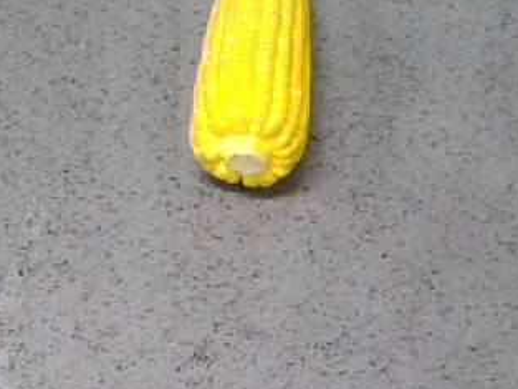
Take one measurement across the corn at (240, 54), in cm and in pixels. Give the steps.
True size ~ 4.8 cm
Edge pixels: (202, 52), (310, 59)
Size in pixels = sqrt((310 - 202)**2 + (59 - 52)**2) = 108 px
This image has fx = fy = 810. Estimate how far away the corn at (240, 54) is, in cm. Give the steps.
Depth = focal length * true size / size in pixels = 810 * 4.8 / 108 = 36.0 cm
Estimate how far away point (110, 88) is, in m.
0.408
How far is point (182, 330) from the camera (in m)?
0.320
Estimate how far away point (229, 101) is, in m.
0.343
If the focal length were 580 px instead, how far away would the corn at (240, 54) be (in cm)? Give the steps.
Depth = focal length * true size / size in pixels = 580 * 4.8 / 108 = 25.8 cm
